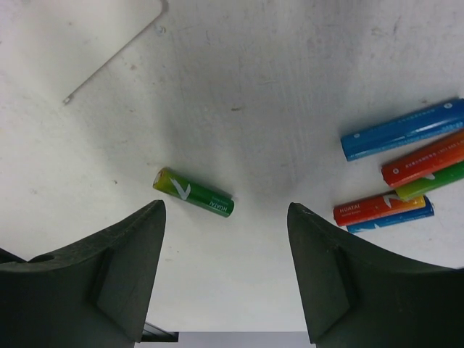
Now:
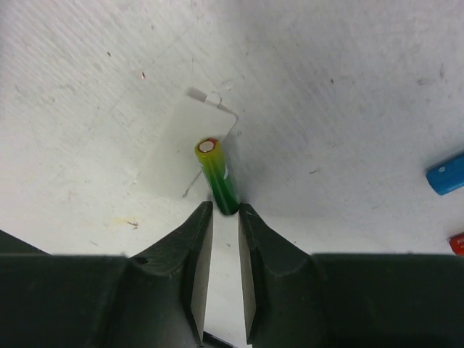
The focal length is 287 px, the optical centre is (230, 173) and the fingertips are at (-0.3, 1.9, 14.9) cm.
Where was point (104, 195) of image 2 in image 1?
out of view
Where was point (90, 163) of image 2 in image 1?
out of view
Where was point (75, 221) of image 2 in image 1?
out of view
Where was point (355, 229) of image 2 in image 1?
[258, 185]
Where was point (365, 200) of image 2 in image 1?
[278, 155]
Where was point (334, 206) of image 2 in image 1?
[245, 156]
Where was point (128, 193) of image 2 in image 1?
out of view
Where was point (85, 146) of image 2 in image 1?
out of view
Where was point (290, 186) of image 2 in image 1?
[207, 121]
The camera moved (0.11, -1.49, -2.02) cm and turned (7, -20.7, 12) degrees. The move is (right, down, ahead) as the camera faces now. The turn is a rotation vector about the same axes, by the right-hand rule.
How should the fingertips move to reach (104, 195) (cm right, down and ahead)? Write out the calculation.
Match in image 1: out of view, so can't triangulate
Estimated depth ≈ 16.1 cm
Right of the camera = (x - centre x) × depth / focal length = (104 - 230) × 16.1 / 287 = -7.1 cm
Down from the camera = (y - centre y) × depth / focal length = (195 - 173) × 16.1 / 287 = 1.2 cm
Offset = (right, down, depth) - fingertips = (-7.1, 1.2, 16.1) - (-0.3, 1.9, 14.9) = (-6.8, -0.7, 1.2) cm
Between the fingers? no
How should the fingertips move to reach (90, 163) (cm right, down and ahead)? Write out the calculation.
Match in image 1: out of view, so can't triangulate
Estimated depth ≈ 14.2 cm
Right of the camera = (x - centre x) × depth / focal length = (90 - 230) × 14.2 / 287 = -6.9 cm
Down from the camera = (y - centre y) × depth / focal length = (163 - 173) × 14.2 / 287 = -0.5 cm
Offset = (right, down, depth) - fingertips = (-6.9, -0.5, 14.2) - (-0.3, 1.9, 14.9) = (-6.6, -2.4, -0.7) cm
Between the fingers? no
